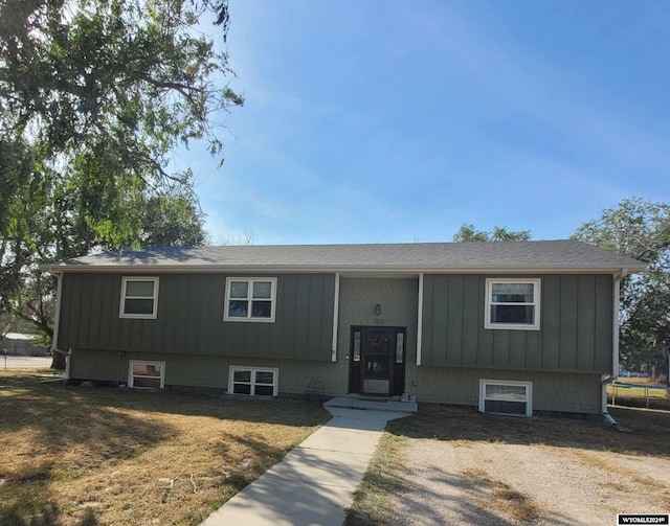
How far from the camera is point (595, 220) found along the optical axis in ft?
66.3

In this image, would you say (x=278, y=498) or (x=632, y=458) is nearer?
(x=278, y=498)

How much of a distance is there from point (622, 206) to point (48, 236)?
2288 centimetres

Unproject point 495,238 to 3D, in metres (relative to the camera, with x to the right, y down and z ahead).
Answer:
(9.50, -1.42, 27.50)

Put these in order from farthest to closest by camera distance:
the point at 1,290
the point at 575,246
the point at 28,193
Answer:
the point at 1,290, the point at 575,246, the point at 28,193

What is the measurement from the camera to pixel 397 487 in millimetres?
4824

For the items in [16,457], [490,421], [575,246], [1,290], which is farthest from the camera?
[1,290]

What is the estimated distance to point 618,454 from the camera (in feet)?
22.8

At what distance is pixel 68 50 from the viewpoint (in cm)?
696

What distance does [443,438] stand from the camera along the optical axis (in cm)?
745

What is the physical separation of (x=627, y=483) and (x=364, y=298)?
22.5 feet

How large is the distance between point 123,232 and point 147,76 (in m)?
2.95

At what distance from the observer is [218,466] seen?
206 inches

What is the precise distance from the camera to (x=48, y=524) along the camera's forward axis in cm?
356

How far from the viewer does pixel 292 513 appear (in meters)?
3.97

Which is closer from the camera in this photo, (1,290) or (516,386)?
(516,386)

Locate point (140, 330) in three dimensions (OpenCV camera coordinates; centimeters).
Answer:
(-503, 176, 1206)

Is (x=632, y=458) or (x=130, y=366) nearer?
(x=632, y=458)

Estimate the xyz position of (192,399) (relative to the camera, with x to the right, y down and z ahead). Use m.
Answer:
(-3.27, 3.14, 10.66)

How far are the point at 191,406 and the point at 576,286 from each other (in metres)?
8.41

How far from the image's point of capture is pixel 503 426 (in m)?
8.80

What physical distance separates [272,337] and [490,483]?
6818mm

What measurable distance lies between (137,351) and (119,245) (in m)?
3.59
